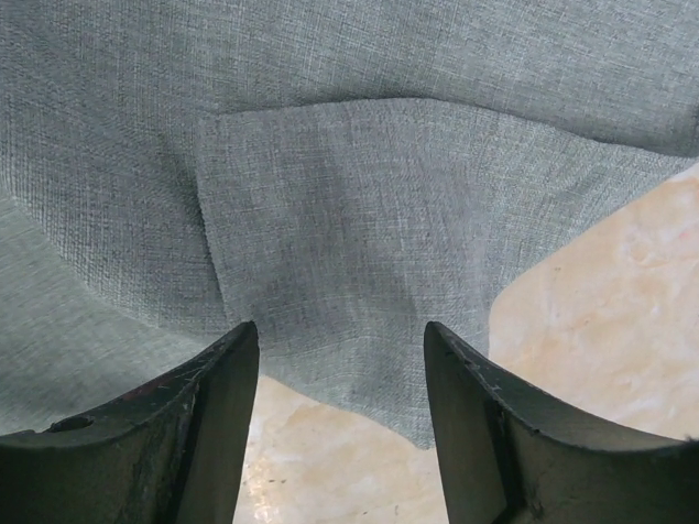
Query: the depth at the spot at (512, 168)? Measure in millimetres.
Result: around 182 millimetres
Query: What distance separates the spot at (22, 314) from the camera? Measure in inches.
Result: around 6.9 inches
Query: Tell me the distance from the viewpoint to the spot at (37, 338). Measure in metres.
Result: around 0.181 metres
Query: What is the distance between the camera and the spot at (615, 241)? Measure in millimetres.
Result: around 217 millimetres
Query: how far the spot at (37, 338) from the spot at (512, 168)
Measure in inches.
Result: around 7.6 inches
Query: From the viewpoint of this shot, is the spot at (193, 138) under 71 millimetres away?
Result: no
